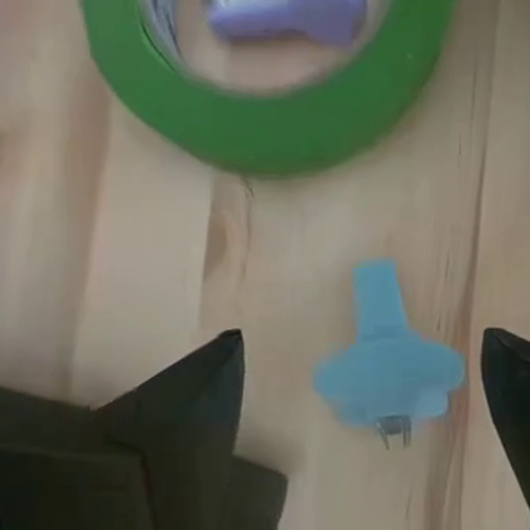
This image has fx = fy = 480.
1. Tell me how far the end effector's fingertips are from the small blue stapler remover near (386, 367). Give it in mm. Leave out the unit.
11
